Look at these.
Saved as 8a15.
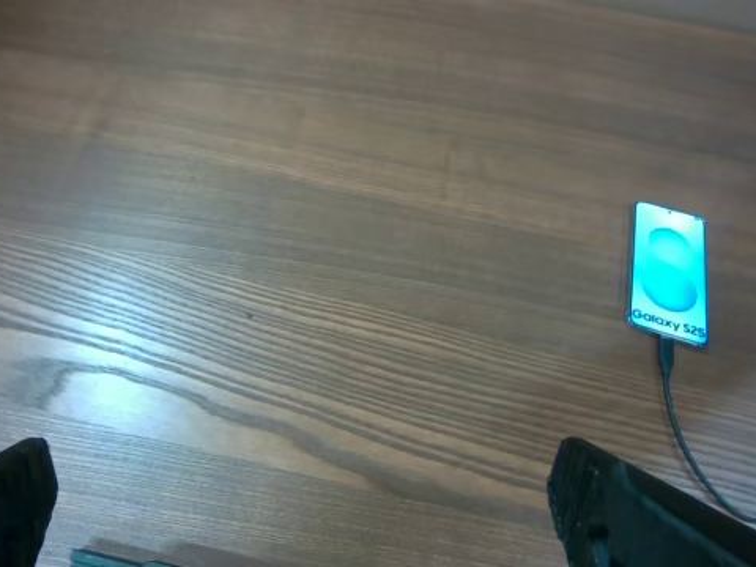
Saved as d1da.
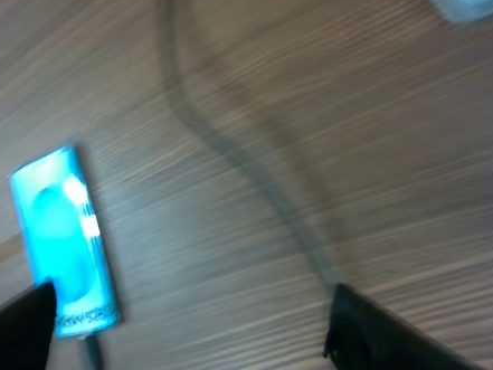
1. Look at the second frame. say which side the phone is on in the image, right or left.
left
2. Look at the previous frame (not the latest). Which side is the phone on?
right
